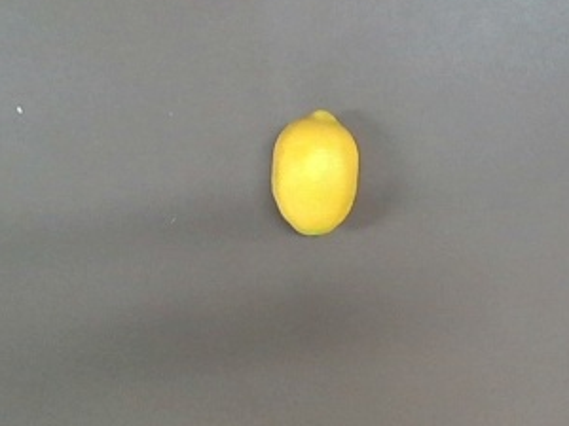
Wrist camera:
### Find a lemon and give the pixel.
x=317, y=175

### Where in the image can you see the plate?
I can't find the plate in this picture.

